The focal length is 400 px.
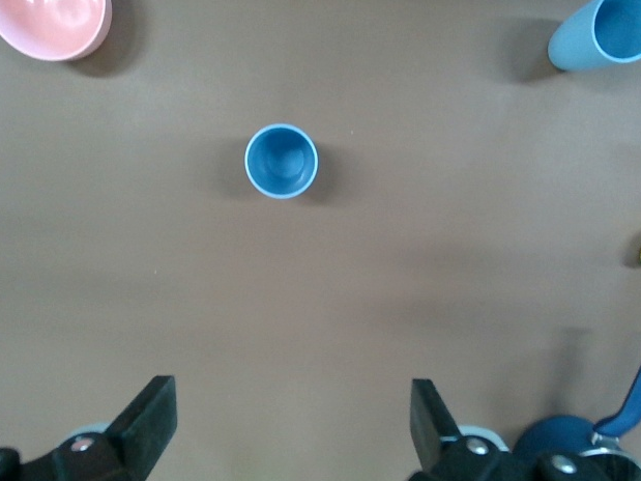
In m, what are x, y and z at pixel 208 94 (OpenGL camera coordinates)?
(-0.145, 0.189, -0.521)

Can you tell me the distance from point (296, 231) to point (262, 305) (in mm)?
120

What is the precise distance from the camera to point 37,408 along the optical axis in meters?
0.619

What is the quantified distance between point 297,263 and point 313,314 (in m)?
0.080

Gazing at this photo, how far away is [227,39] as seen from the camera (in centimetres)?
50.6

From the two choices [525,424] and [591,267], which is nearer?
[591,267]

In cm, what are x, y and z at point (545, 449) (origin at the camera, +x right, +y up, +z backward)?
(33.6, -31.2, -58.9)

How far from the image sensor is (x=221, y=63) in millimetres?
512

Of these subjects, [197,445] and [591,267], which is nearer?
[591,267]

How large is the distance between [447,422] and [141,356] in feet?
1.925

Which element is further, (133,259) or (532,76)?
(133,259)

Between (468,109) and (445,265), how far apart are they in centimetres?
21.6

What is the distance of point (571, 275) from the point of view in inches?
22.79

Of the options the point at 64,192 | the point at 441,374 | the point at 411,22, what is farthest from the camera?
the point at 441,374

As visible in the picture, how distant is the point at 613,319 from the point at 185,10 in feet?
2.427

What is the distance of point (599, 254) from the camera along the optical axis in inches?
22.54

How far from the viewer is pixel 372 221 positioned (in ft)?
1.834

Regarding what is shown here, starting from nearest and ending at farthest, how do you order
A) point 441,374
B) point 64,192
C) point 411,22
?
point 411,22
point 64,192
point 441,374

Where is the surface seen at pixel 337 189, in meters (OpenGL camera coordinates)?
(0.023, 0.070, -0.549)

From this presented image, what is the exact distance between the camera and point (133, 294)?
58.0 centimetres

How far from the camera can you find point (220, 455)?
0.641 meters

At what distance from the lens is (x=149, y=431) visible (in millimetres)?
127

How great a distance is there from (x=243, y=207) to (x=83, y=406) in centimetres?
40.8
